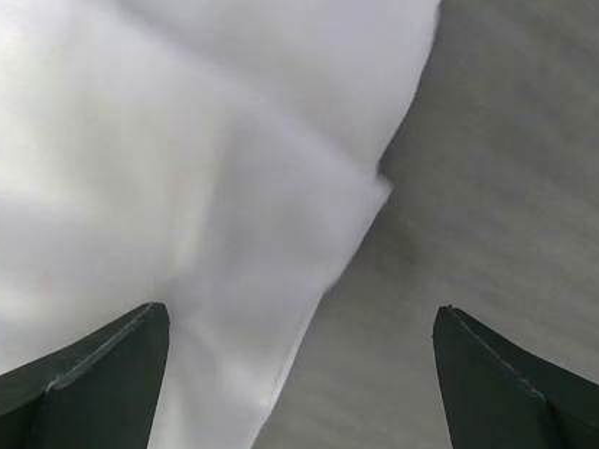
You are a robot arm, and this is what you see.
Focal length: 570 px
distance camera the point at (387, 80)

6 inches.

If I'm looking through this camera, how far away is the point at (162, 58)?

5 inches.

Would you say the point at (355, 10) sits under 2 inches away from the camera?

No.

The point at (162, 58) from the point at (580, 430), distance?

4 inches.

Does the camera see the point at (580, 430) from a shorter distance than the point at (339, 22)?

Yes.

